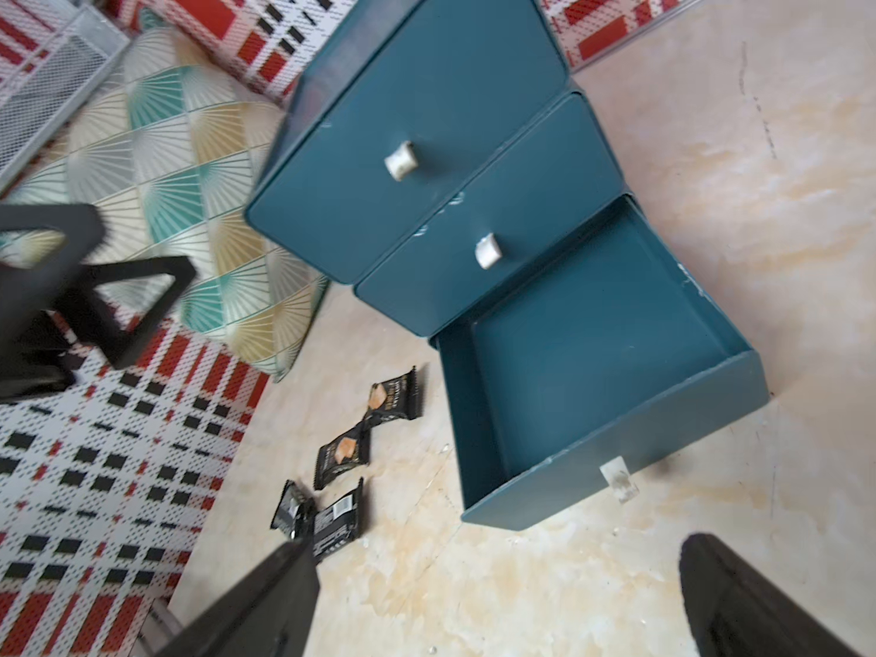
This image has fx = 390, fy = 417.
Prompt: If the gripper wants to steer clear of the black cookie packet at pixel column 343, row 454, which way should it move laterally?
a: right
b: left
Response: a

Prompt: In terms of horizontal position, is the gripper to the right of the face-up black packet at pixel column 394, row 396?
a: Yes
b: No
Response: a

